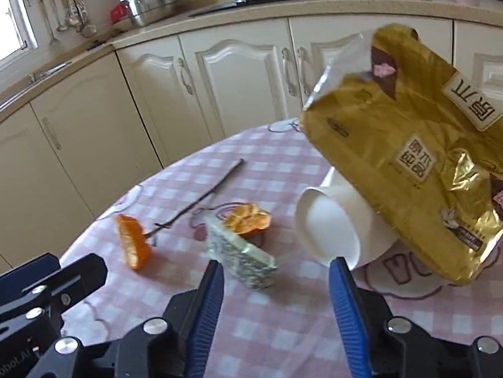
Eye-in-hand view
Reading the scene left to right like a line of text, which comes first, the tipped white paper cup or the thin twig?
the thin twig
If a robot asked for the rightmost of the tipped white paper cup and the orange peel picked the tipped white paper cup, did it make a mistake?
no
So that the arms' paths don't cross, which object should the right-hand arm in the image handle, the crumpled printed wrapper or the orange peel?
the crumpled printed wrapper
